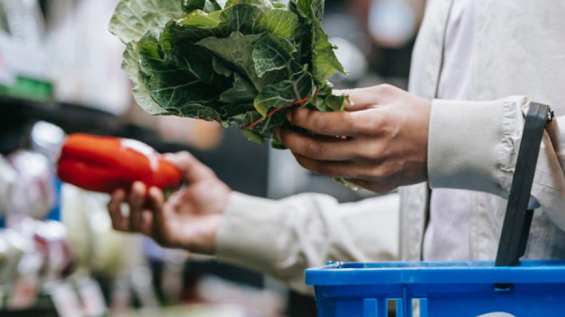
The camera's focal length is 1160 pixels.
Q1. narrower than 0.04 m, the red bell pepper at (114, 164)? Write 1 for yes and 0 for no.
A1. 0

Q2. Tell me the actual length of the red bell pepper at (114, 164). Use metres.
A2. 0.15

